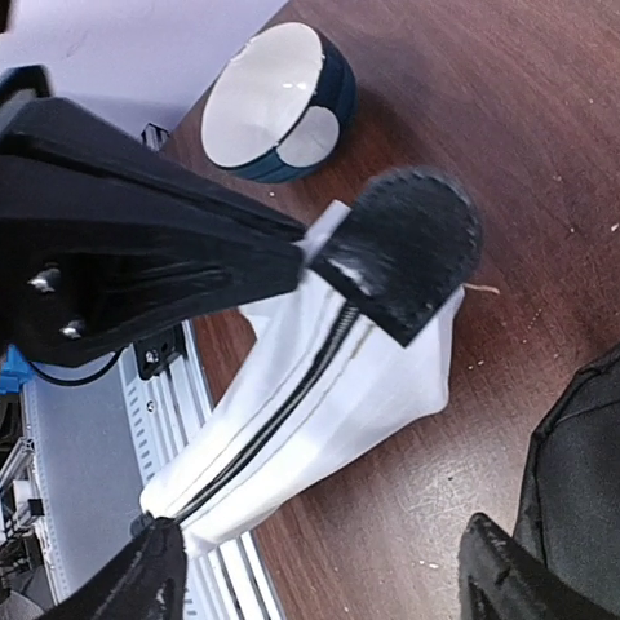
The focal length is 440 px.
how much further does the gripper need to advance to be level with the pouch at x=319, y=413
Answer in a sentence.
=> The pouch at x=319, y=413 lies ahead of the gripper tips, along the gripper axis, by 3.3 cm.
